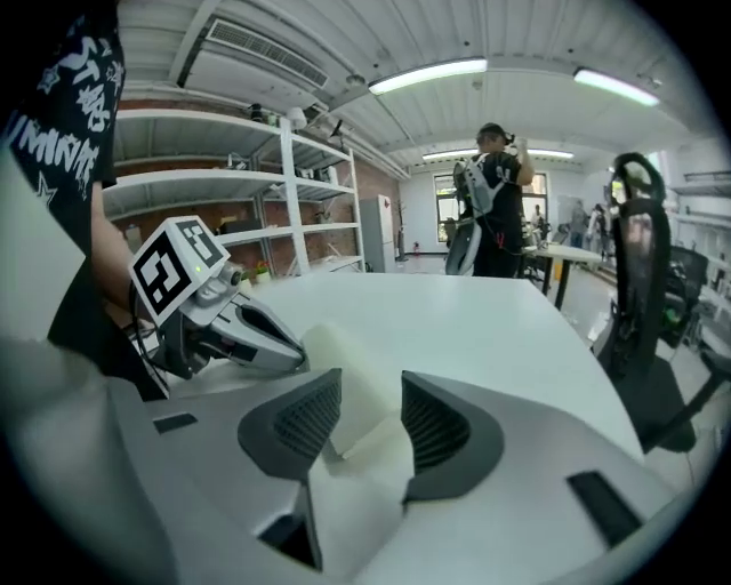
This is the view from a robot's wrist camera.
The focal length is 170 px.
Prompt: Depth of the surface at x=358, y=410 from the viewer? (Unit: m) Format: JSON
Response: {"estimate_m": 0.128}

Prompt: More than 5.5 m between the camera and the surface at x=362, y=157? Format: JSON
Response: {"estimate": false}

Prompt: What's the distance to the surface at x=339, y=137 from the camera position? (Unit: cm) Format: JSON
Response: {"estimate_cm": 168.9}

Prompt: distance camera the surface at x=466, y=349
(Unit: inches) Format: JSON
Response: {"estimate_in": 7.8}

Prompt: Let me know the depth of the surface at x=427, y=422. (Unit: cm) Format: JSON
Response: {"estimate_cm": 7.2}

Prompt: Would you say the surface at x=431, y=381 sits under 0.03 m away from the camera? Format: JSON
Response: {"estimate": false}

